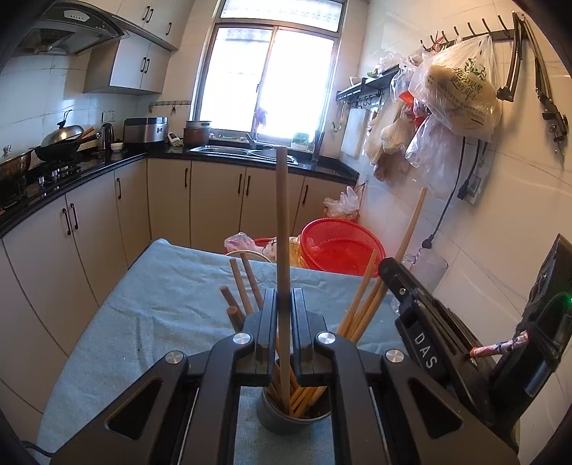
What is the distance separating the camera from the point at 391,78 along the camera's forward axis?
2.469ft

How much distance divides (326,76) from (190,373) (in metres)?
2.09

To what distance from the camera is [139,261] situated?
414mm

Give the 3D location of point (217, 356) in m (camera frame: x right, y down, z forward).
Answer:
(-0.023, 0.041, 0.066)

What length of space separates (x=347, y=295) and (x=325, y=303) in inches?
2.63

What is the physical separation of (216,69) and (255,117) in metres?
0.69

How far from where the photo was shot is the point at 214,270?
1.490ft

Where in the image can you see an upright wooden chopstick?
[283, 229]

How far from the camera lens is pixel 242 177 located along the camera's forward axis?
133.2cm

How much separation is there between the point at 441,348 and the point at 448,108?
0.58 m

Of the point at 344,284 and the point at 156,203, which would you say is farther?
the point at 156,203

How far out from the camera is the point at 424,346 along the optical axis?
0.07m

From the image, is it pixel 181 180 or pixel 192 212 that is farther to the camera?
pixel 192 212

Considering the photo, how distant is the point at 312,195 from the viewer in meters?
1.39

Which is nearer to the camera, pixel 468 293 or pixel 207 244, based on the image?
pixel 468 293

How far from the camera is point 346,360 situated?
0.212 feet

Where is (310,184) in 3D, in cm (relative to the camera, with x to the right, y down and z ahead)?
(16.4, -34.0, 135.9)

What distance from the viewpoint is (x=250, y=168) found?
130.5cm

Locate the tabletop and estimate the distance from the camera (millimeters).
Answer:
(161, 304), 338 millimeters
